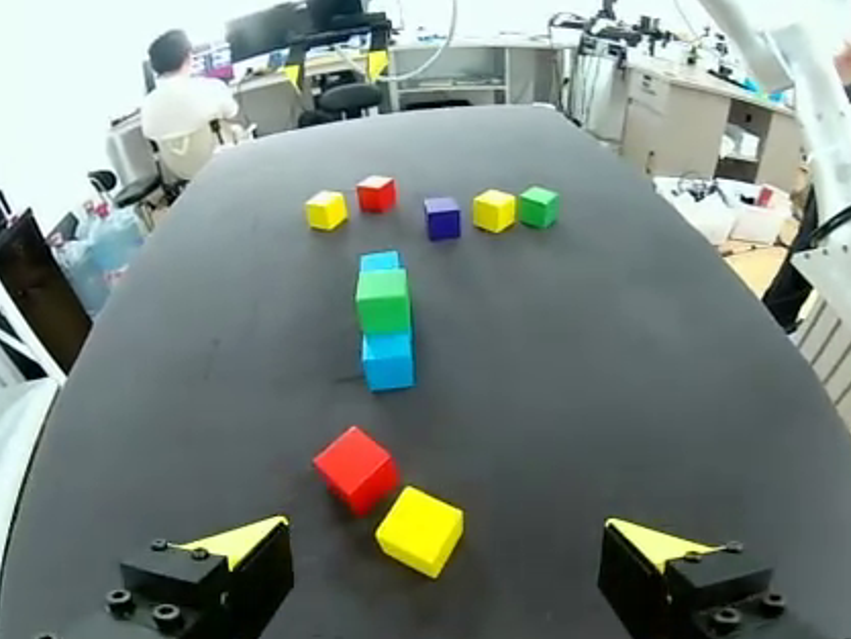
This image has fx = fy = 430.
(1) Check whether the width of the blue cube at (386, 354) is under 0.02 metres. Write 1 for yes and 0 for no.
Solution: 0
(2) Which is the more distant of the end yellow cube at (327, 207) and the red cube at (358, 470)?
Solution: end yellow cube
(3) Tell me the width of the green cube at (380, 288) in the real world. I need it in metres. A rough figure will do. Just the number.
Solution: 0.03
(4) What's the grasp width for the red cube at (358, 470) in metres? A rough figure will do. Just the number.
Solution: 0.04
